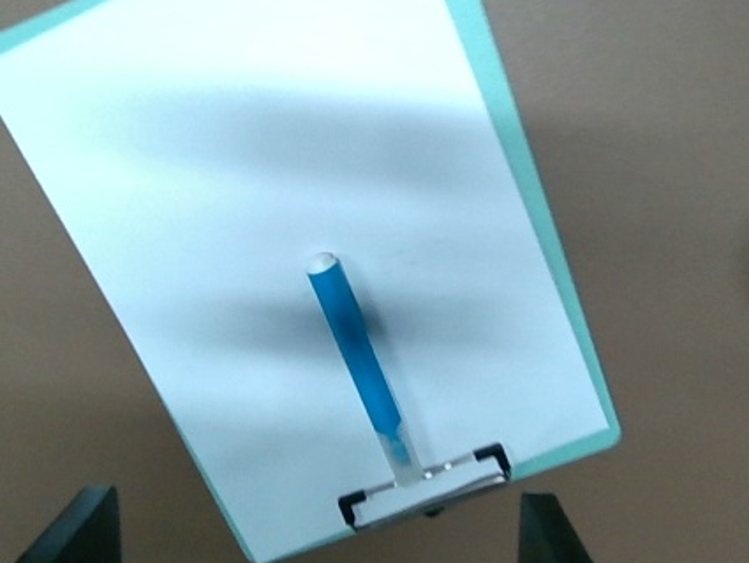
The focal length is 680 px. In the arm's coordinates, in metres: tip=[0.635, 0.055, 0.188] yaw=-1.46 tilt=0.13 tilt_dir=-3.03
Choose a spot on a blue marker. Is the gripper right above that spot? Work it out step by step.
Blue marker: pixel (325, 274)
Going straight down, the gripper lands at: (345, 293)
Offset right in the image ≈ -0.009 m
Offset up in the image ≈ 0.010 m
Image right, in the arm's axes = (cos(yaw), sin(yaw)) = (cos(-1.46), sin(-1.46)) = (0.111, -0.994)
Image up, in the arm's axes = (-sin(yaw), cos(yaw)) = (0.994, 0.111)
Move = offset right × image right + offset up × image up = -0.009 × (0.111, -0.994) + 0.010 × (0.994, 0.111) = (0.009, 0.010) m
New position = tip + move = (0.635, 0.055) + (0.009, 0.010) = (0.644, 0.065) m
Length of the move = √(0.009² + 0.010²) = 0.013 m
Lined up (within 0.02 m)? 0.013 < 0.02, so yes
